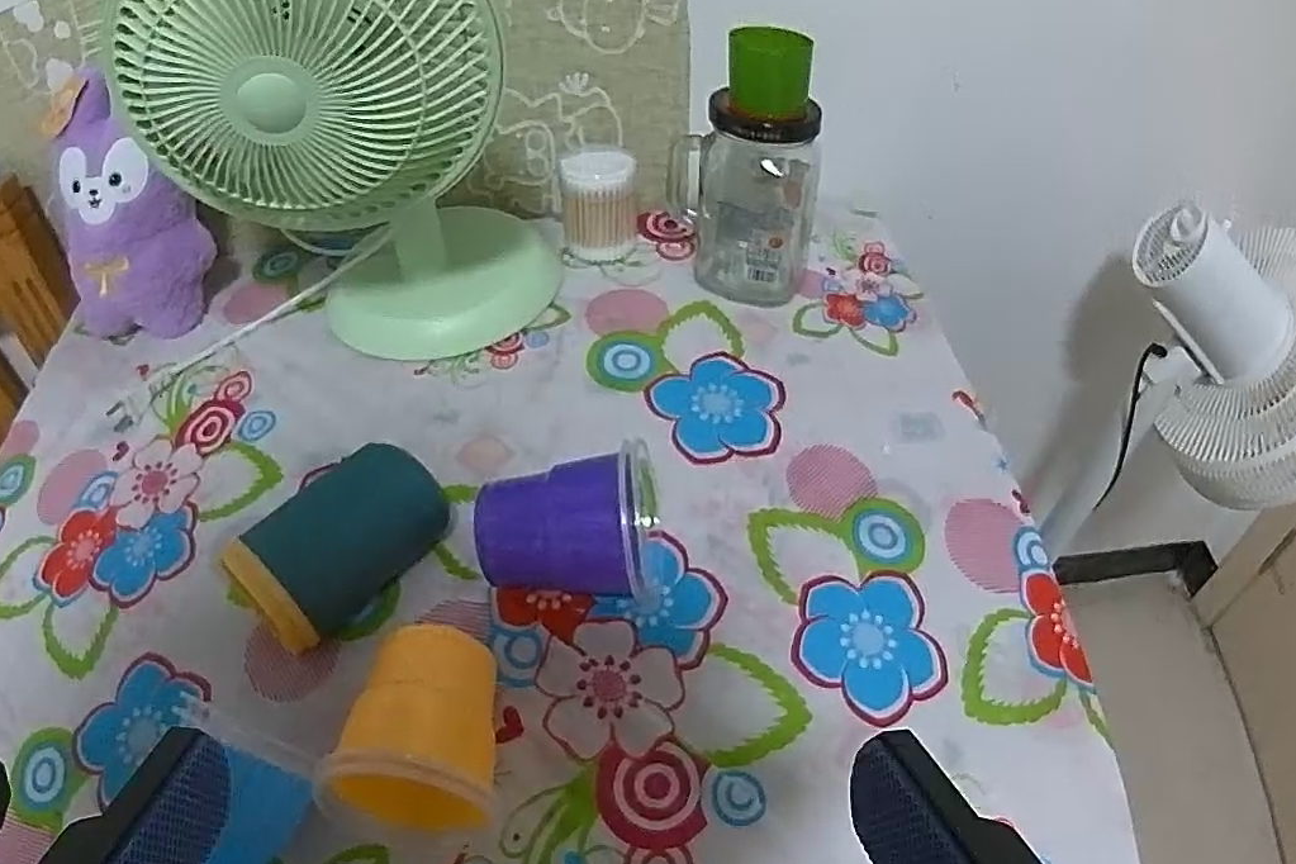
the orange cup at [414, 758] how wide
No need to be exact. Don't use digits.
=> six centimetres
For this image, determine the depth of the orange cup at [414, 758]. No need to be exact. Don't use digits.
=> twenty-seven centimetres
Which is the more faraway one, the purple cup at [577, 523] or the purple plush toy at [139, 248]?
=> the purple plush toy
